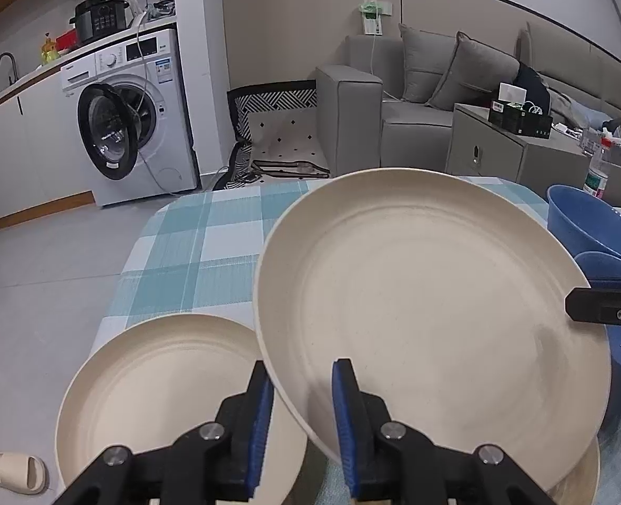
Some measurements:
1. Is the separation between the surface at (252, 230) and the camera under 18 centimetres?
No
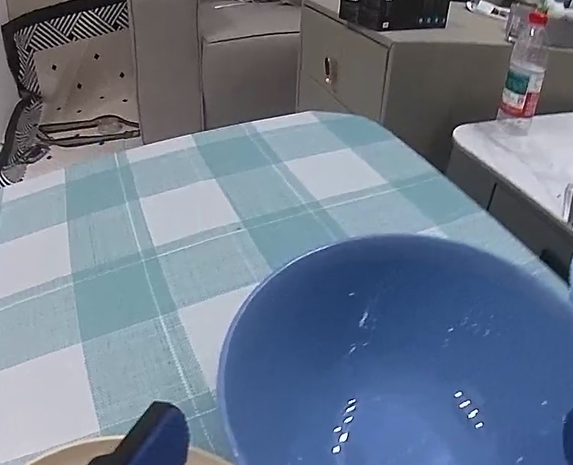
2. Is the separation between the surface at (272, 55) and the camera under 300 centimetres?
Yes
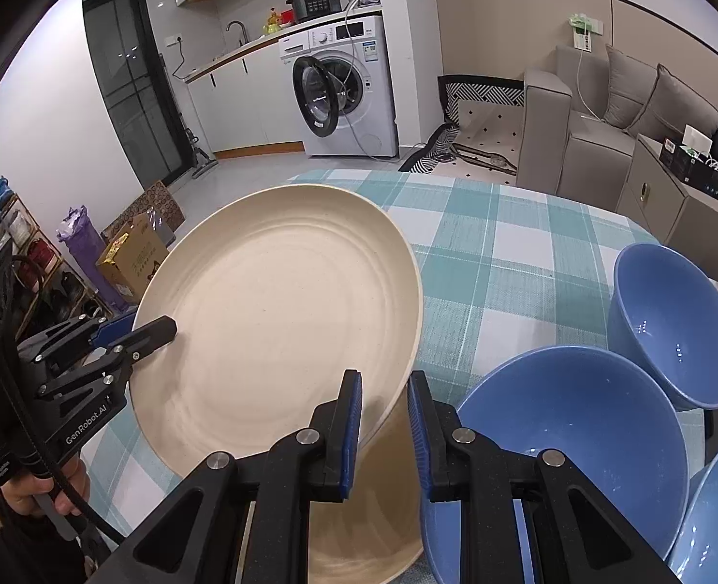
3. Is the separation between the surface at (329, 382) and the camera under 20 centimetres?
Yes
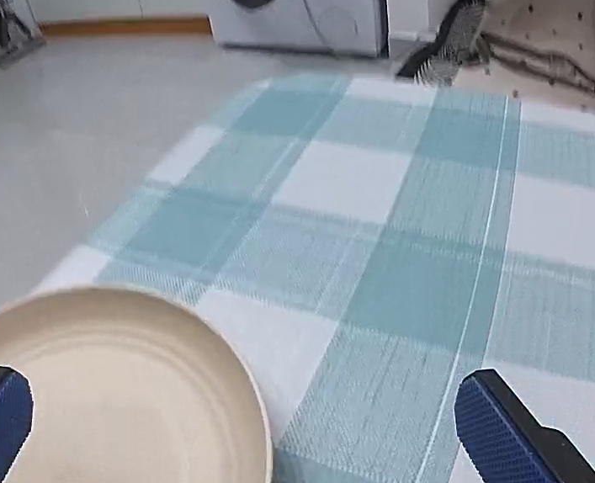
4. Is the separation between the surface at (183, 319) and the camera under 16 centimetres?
No
